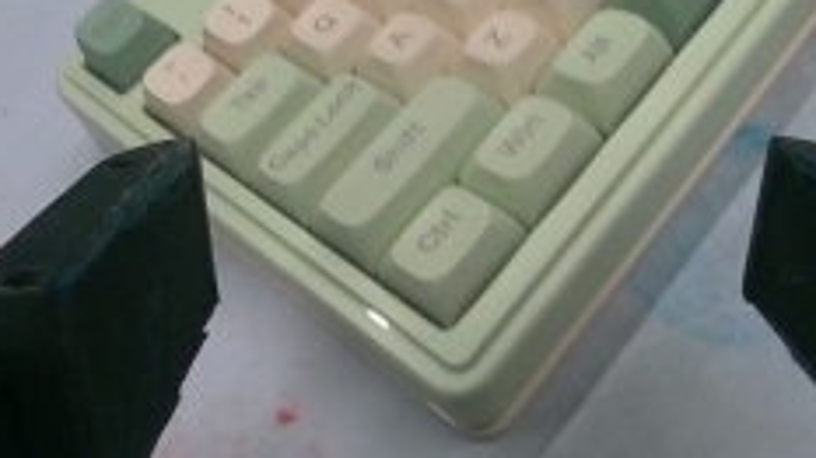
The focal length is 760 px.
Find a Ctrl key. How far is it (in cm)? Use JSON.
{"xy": [453, 246], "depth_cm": 13.0}
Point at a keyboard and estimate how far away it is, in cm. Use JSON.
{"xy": [460, 33], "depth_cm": 15.9}
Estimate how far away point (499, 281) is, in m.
0.132
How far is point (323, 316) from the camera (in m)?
0.151
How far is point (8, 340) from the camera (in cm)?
7.1
